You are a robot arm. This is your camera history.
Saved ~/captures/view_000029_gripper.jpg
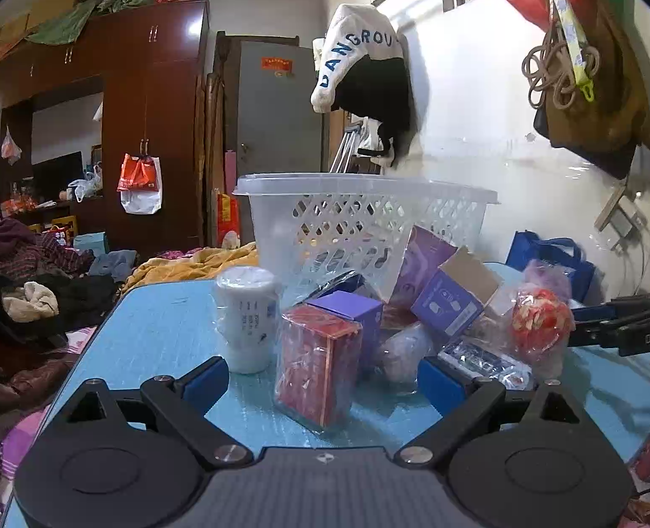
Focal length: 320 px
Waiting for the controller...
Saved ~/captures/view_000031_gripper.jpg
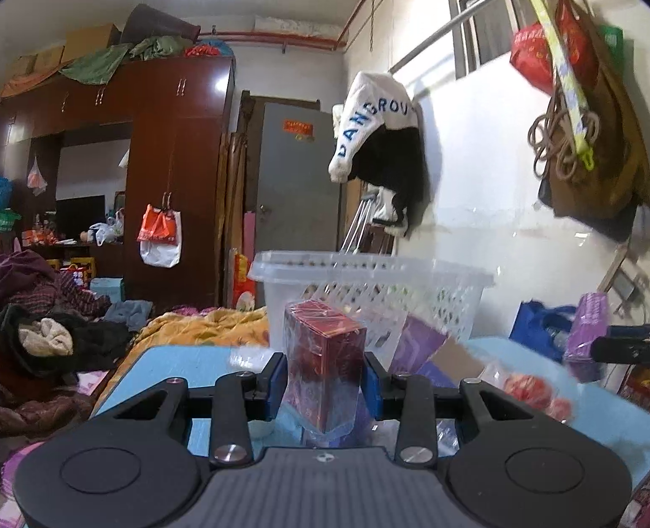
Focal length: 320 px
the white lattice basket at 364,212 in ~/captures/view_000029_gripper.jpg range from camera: 27.8cm
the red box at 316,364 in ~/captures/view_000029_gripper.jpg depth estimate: 15.0cm
